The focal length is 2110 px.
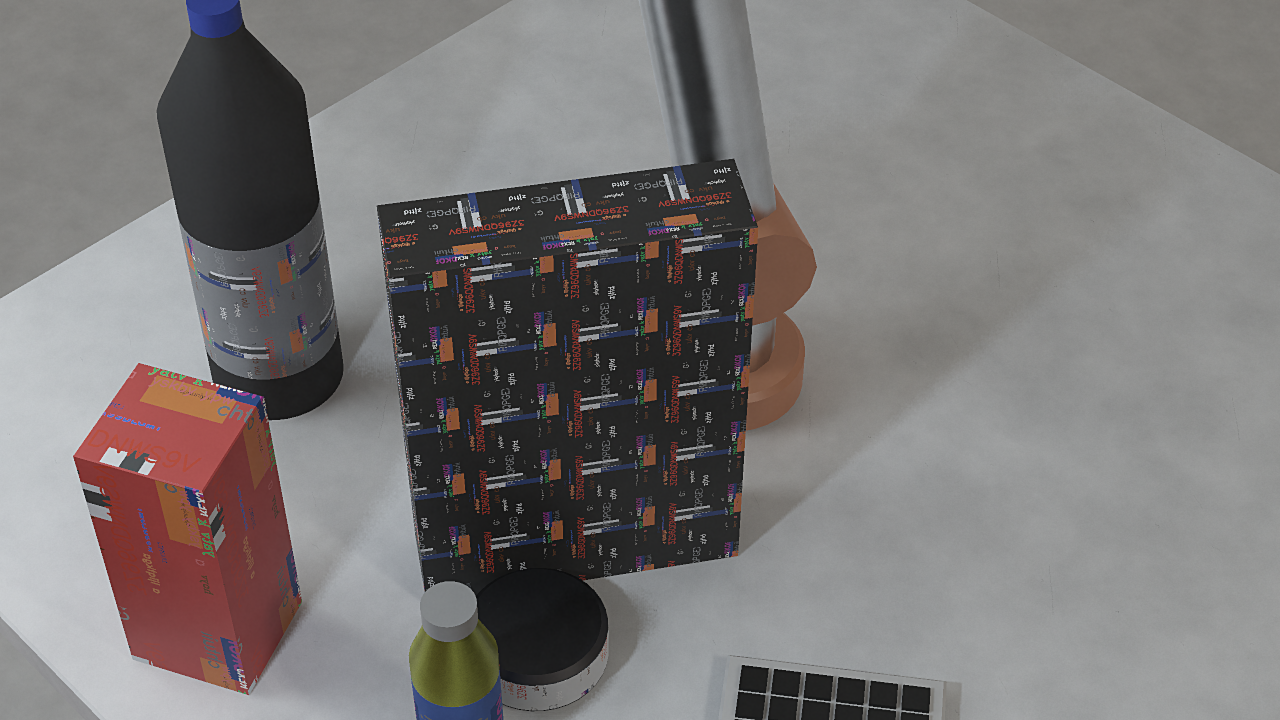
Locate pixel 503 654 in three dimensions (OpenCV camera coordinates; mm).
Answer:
(-79, 171, 1225)

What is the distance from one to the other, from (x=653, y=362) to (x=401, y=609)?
0.803 feet

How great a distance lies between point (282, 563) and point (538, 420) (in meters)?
0.185

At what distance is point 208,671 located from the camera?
1242mm

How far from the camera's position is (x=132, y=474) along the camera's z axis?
112.0cm

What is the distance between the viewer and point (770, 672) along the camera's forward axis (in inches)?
48.93

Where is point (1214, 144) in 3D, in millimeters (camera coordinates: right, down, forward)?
(433, -163, 1590)

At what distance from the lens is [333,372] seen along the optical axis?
1.402 m

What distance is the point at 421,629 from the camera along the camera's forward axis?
1.127m

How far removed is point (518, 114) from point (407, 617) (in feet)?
1.562

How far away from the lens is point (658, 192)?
1.132 m

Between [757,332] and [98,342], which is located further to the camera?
[98,342]

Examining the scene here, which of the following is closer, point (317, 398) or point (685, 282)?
point (685, 282)

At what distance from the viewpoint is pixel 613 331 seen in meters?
1.149

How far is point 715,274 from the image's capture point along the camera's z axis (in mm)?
1133

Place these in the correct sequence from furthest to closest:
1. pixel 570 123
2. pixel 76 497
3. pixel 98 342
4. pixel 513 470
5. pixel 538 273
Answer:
pixel 570 123 > pixel 98 342 > pixel 76 497 > pixel 513 470 > pixel 538 273

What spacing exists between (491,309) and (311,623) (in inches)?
10.90
